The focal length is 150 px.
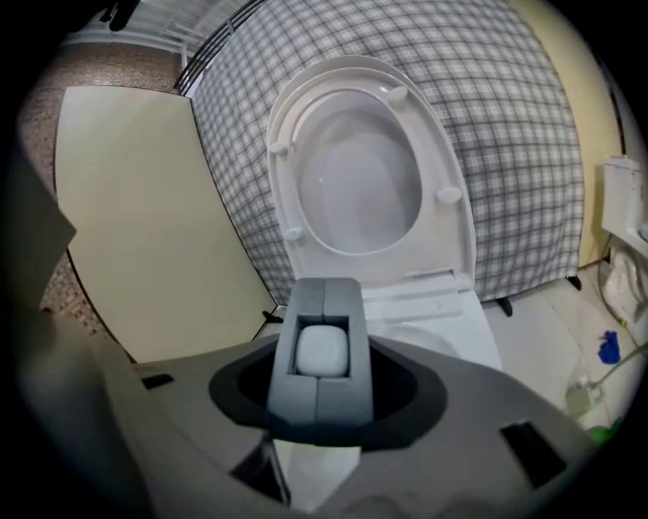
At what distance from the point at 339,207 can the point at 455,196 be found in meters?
0.225

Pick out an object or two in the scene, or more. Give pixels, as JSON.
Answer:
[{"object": "toilet brush handle", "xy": [321, 351]}]

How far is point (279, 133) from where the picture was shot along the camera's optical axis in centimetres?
26.4

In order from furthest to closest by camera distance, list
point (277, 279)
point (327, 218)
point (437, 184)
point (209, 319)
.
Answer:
1. point (277, 279)
2. point (209, 319)
3. point (327, 218)
4. point (437, 184)

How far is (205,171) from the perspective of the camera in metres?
0.767

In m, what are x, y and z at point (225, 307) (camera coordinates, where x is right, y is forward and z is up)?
(-0.596, 0.804, -0.292)

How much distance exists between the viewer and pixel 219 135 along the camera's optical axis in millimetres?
626

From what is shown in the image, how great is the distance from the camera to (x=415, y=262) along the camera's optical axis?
0.862 ft

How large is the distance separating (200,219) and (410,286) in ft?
3.478

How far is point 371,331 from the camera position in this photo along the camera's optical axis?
27.9cm

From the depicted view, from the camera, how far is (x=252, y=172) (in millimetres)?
650

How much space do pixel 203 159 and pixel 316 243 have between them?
1.092 m

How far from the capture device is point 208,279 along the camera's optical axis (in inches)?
29.55

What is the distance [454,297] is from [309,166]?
398 mm

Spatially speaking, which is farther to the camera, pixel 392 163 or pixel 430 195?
pixel 392 163

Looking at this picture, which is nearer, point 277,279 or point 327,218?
point 327,218

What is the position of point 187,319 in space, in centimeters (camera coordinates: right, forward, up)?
(-70.1, 60.0, -31.2)

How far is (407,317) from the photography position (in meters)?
0.244
